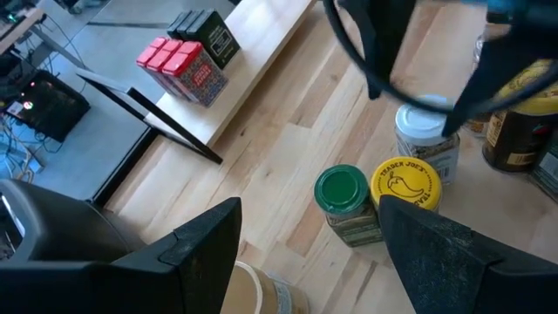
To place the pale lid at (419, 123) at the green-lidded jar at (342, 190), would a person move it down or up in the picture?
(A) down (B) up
A
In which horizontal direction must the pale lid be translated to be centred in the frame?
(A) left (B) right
A
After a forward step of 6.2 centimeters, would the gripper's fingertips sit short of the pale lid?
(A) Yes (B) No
A
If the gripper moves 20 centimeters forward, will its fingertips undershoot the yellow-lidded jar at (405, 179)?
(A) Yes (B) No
B
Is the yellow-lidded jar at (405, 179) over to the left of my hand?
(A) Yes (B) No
B
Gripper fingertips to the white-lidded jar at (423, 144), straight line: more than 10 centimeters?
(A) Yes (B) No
A
